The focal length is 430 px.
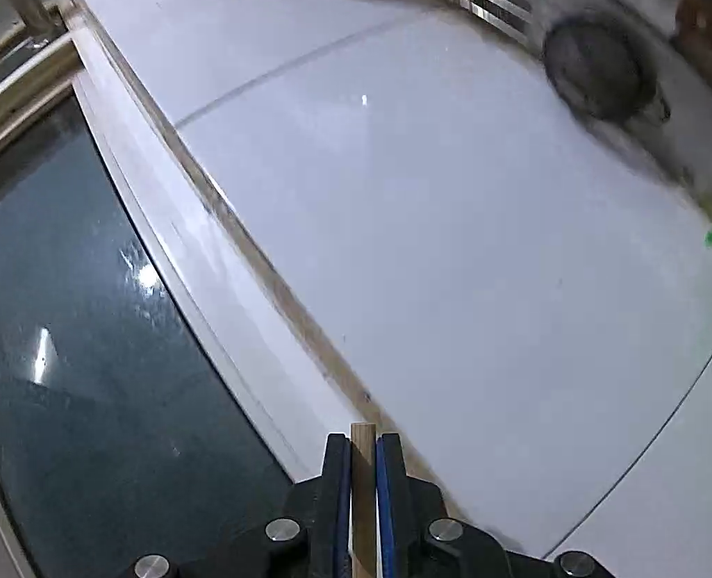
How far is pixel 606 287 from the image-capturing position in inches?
8.28

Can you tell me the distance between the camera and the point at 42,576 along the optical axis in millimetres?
285

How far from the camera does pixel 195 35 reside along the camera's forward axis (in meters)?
0.32

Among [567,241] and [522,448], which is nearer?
[522,448]

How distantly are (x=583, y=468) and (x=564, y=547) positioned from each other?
0.04 metres

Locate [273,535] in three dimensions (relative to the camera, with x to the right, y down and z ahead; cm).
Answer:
(-1.7, 4.9, 7.4)

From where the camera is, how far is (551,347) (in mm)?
197

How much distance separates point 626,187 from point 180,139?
301 millimetres

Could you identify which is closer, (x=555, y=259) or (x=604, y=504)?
(x=604, y=504)

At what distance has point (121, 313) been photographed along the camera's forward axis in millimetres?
412

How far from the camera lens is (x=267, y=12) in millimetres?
331

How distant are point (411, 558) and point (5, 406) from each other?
52.6 cm

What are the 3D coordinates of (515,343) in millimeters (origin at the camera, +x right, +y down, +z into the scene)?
(78, 26, 198)

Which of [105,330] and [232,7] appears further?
[105,330]

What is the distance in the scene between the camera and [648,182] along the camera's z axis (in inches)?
9.54

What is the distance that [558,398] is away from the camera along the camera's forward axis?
0.611 feet

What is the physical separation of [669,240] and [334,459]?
255 mm

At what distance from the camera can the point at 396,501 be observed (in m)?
0.09

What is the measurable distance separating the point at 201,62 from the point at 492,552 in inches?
14.48

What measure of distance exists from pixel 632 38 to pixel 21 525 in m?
0.70

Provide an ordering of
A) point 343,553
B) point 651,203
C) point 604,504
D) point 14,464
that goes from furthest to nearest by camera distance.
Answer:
1. point 14,464
2. point 651,203
3. point 604,504
4. point 343,553

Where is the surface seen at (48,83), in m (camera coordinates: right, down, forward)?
(-0.515, -0.366, 0.521)

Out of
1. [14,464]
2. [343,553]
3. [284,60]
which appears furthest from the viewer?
[14,464]
